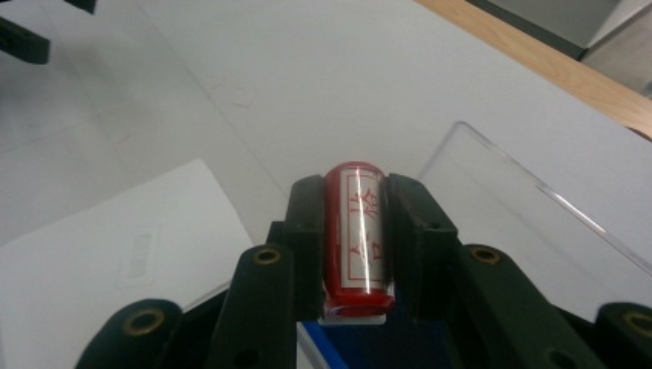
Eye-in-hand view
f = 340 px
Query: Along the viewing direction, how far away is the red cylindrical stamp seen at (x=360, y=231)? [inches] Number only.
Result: 2.9
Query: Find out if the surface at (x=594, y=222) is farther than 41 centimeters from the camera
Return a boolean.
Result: False
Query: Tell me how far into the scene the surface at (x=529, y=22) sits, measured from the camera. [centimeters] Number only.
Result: 147.7
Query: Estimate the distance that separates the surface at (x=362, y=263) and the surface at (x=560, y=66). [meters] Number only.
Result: 0.443
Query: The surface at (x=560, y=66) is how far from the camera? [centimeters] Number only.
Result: 38.9
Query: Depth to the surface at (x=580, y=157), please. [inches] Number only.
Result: 11.3
